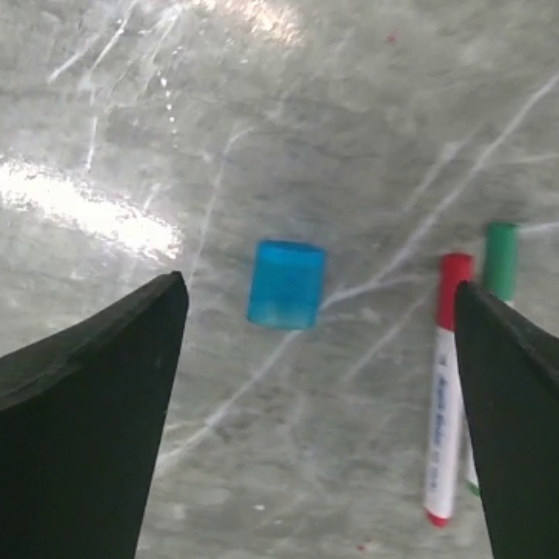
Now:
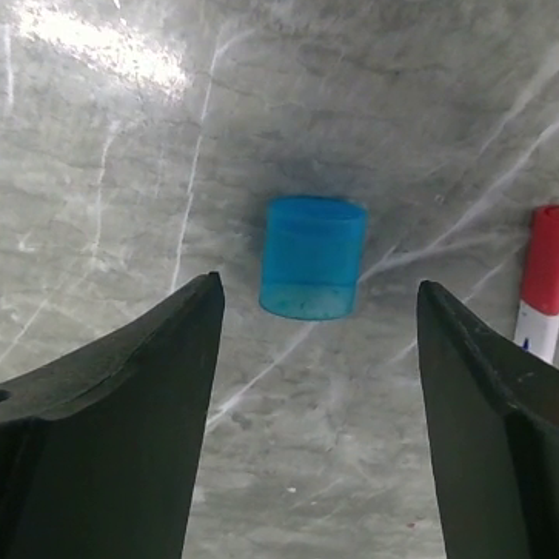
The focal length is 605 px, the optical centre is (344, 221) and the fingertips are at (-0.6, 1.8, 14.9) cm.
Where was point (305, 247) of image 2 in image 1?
[282, 272]
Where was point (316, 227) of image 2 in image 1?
[291, 257]
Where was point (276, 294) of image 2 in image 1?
[259, 308]
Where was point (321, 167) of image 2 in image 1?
[294, 221]
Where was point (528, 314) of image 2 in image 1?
[445, 338]
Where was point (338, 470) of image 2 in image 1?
[299, 487]
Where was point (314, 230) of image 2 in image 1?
[290, 259]
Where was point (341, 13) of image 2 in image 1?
[311, 118]
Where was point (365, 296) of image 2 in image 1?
[323, 322]
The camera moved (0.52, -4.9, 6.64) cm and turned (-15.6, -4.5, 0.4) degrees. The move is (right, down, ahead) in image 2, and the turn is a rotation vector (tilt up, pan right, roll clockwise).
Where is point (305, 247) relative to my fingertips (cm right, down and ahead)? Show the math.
In image 1: (282, 272)
Lens distortion: small
With the camera's turn undone = (282, 272) rotated by (15.6, 4.5, -0.4) degrees = (329, 106)
Parallax in y = 106 - 247 = -141 px
Pixels from centre = 106 - 221 = -115 px
Depth = (focal length × move down - pixels from centre × move ahead) / parallax = (605 × (-4.9) - (-115) × 6.64) / (-141) = (-2964.5 - (-763.6)) / (-141) = -2200.9 / (-141) = 15.6 cm
Right of the camera = (x - centre x) × depth / focal length = (305 - 344) × 15.6 / 605 = -1.0 cm
Down from the camera = (y - centre y) × depth / focal length = (247 - 221) × 15.6 / 605 = 0.7 cm
Offset = (right, down, depth) - fingertips = (-1.0, 0.7, 15.6) - (-0.6, 1.8, 14.9) = (-0.4, -1.1, 0.7) cm
Is that point where the fingertips would close? maybe
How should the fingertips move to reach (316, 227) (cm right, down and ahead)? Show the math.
In image 1: (291, 257)
Lens distortion: small
With the camera's turn undone = (291, 257) rotated by (15.6, 4.5, -0.4) degrees = (338, 91)
Parallax in y = 91 - 227 = -136 px
Pixels from centre = 91 - 221 = -130 px
Depth = (focal length × move down - pixels from centre × move ahead) / parallax = (605 × (-4.9) - (-130) × 6.64) / (-136) = (-2964.5 - (-863.2)) / (-136) = -2101.3 / (-136) = 15.5 cm
Right of the camera = (x - centre x) × depth / focal length = (316 - 344) × 15.5 / 605 = -0.7 cm
Down from the camera = (y - centre y) × depth / focal length = (227 - 221) × 15.5 / 605 = 0.2 cm
Offset = (right, down, depth) - fingertips = (-0.7, 0.2, 15.5) - (-0.6, 1.8, 14.9) = (-0.1, -1.6, 0.6) cm
Is that point where the fingertips would close? no
